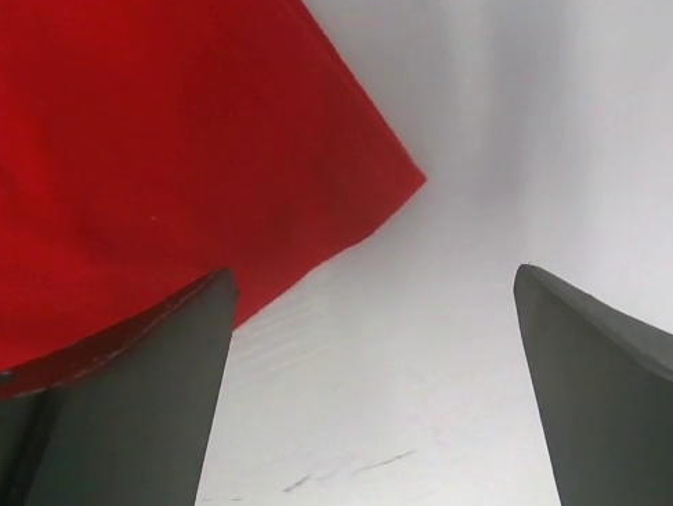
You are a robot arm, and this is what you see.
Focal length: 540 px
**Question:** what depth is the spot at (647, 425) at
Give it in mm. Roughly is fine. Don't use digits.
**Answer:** Seventy-eight millimetres.

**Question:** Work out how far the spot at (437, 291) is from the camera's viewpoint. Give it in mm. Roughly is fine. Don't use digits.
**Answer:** One hundred eighty-three millimetres.

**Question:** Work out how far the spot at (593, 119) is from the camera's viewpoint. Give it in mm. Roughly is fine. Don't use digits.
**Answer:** One hundred sixty-nine millimetres.

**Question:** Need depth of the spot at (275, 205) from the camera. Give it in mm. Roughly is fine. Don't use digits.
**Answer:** One hundred fifty-six millimetres.

